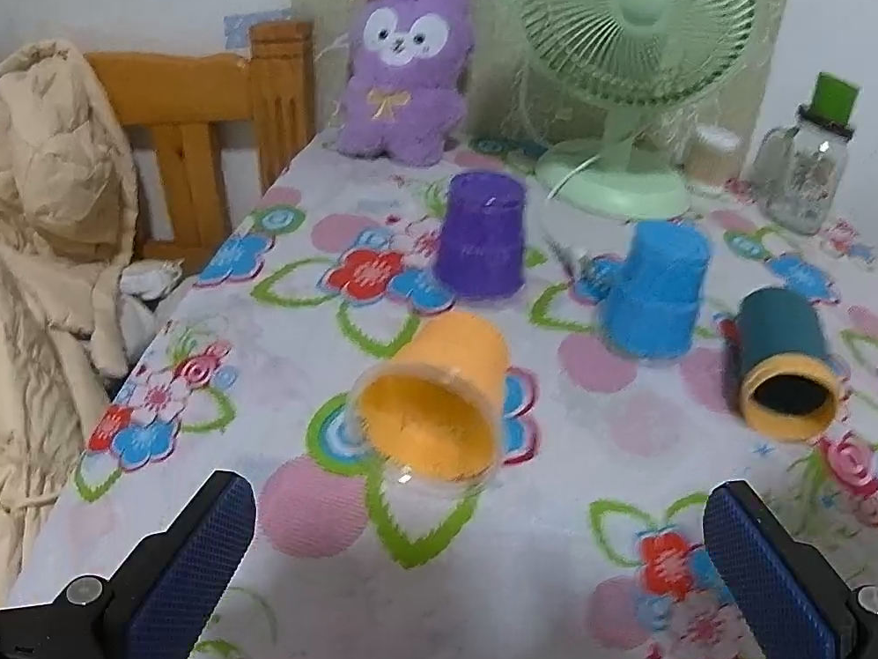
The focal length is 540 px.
### Would recording the width of the purple plush toy at (404,68) in place of the width of the blue cup at (657,290) overestimate or underestimate the true width of the blue cup at (657,290)? Answer in JSON.
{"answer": "overestimate"}

### Does the blue cup at (657,290) fall short of being as close to the camera as the purple plush toy at (404,68)? Answer in JSON.
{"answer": "no"}

### Lit by the same flash from equal distance, which of the purple cup at (481,235) or the purple plush toy at (404,68) would block more of the light? Answer in JSON.
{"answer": "the purple plush toy"}

### Suppose you stand behind the camera facing the same way. Which shoulder, left or right, is the coat-draped wooden chair at (30,235) farther from? Answer in JSON.
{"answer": "right"}

### Going by the picture, should the green lid at (834,98) be shifted right or left to make it more off-centre? Answer in JSON.
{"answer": "right"}

### Starting at the camera, which would the arm touch after the longer straight move, the blue cup at (657,290) or the coat-draped wooden chair at (30,235)? Answer in JSON.
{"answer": "the coat-draped wooden chair"}

